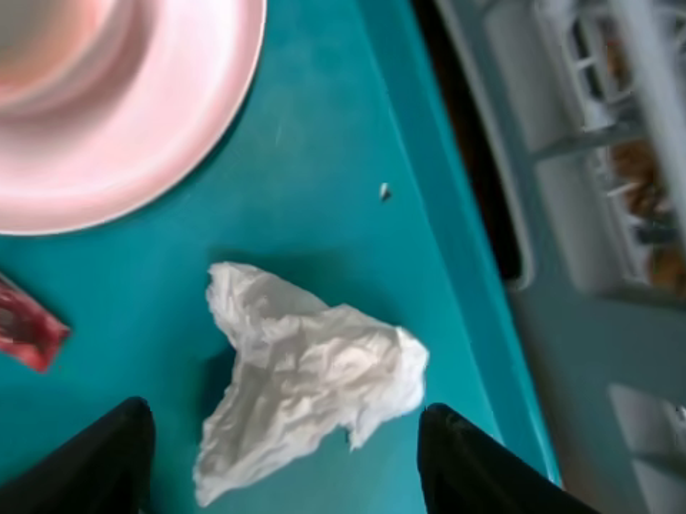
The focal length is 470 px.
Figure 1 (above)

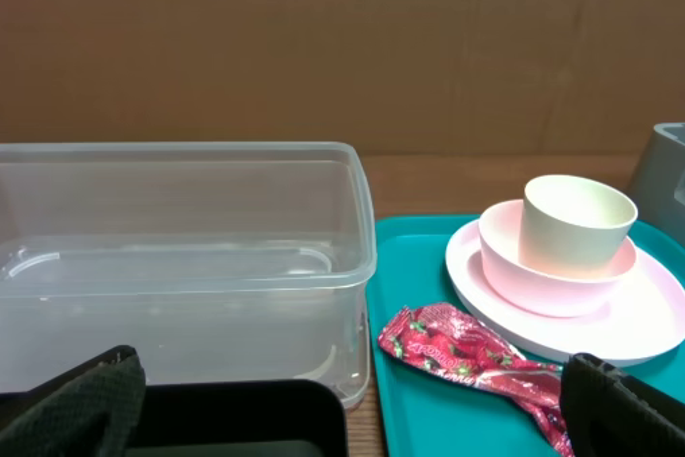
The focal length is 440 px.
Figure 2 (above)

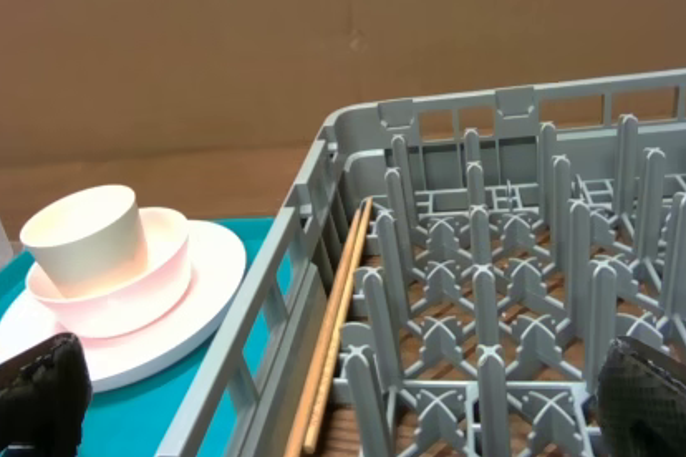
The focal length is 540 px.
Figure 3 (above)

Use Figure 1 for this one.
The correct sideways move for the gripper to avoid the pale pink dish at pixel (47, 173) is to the right.
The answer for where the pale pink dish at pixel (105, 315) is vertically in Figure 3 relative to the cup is down.
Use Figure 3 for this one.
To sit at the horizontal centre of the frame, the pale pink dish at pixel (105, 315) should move right.
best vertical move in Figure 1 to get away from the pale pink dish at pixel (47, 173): down
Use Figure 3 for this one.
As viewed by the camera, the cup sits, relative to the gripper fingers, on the left.
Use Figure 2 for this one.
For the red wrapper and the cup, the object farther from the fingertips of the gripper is the cup.
